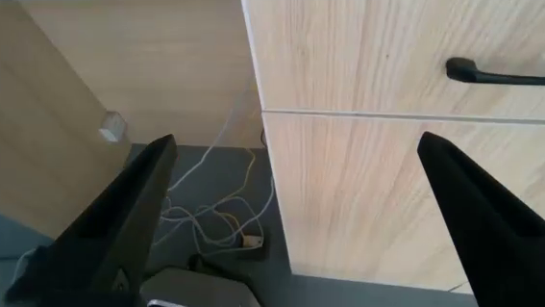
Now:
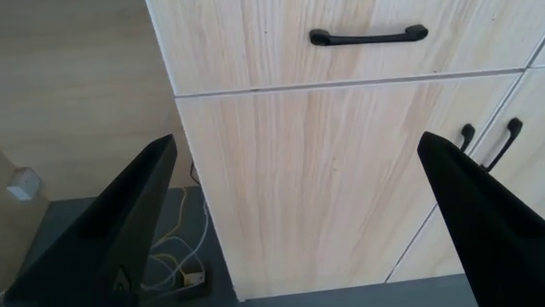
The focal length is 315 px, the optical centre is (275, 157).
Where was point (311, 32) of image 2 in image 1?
[451, 61]
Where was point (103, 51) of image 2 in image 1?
[189, 10]
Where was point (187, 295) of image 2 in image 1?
[245, 256]
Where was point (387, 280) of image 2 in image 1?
[452, 290]
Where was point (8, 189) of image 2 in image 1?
[99, 130]
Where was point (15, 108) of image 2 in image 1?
[107, 59]
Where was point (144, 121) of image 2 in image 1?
[223, 84]
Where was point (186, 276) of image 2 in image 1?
[246, 238]
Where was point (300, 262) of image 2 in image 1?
[361, 259]
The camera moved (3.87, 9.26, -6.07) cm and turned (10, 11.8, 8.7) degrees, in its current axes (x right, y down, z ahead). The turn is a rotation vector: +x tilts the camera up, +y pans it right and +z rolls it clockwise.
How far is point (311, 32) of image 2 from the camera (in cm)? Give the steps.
Match in image 1: (451, 61)
Lens distortion: small
With the camera's turn undone = (451, 61) rotated by (-10, -11.8, -8.7) degrees = (359, 106)
Parallax in y = 106 - 32 = 74 px
Pixels from centre = 106 - 157 = -51 px
Depth = (focal length * move down - pixels from centre * move ahead) / parallax = (315 * 9.26 - (-51) * (-6.07)) / 74 = (2916.9 - 309.57) / 74 = 2607.33 / 74 = 35.2 cm
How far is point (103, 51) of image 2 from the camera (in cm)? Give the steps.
Match in image 1: (189, 10)
Lens distortion: small
With the camera's turn undone = (189, 10) rotated by (-10, -11.8, -8.7) degrees = (104, 83)
Parallax in y = 83 - 51 = 32 px
Pixels from centre = 83 - 157 = -74 px
Depth = (focal length * move down - pixels from centre * move ahead) / parallax = (315 * 9.26 - (-74) * (-6.07)) / 32 = (2916.9 - 449.18) / 32 = 2467.72 / 32 = 77.1 cm
